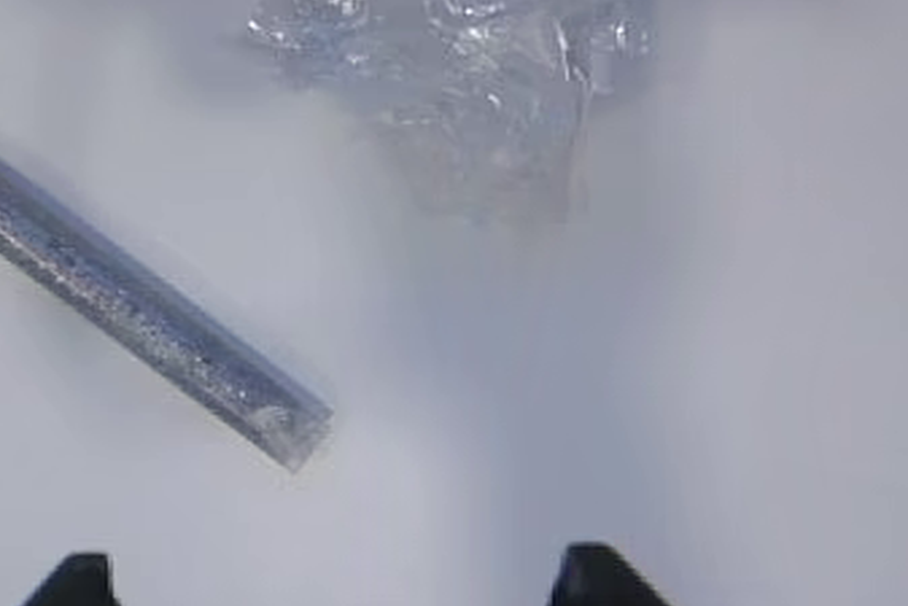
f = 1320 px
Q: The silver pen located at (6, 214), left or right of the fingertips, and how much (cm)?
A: Roughly 6.8 cm left for the silver pen located at (6, 214).
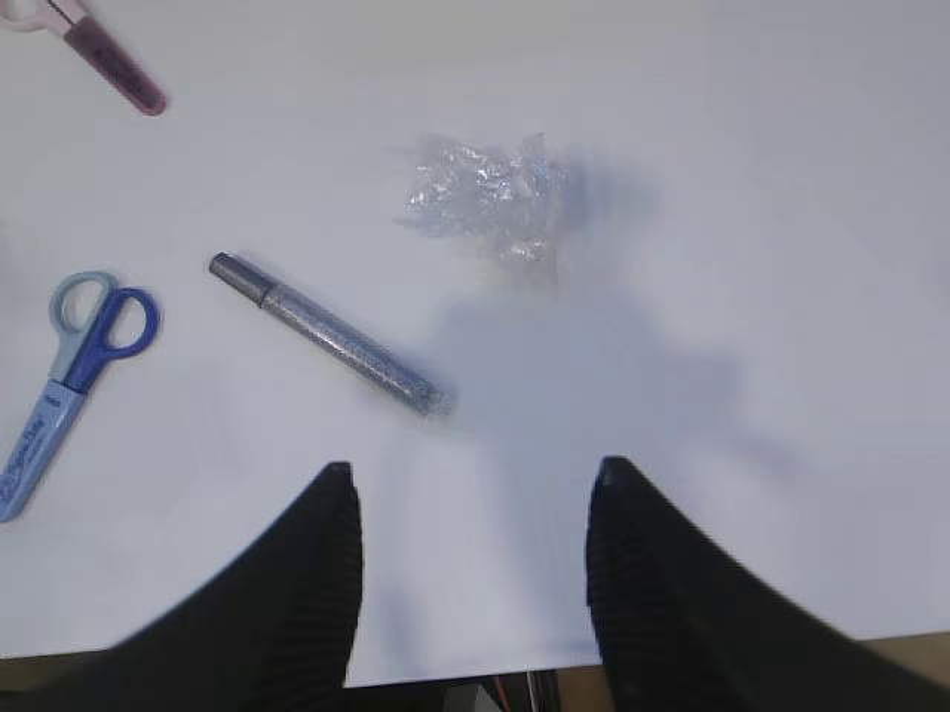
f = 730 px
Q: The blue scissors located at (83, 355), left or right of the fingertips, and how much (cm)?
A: Roughly 17.9 cm left for the blue scissors located at (83, 355).
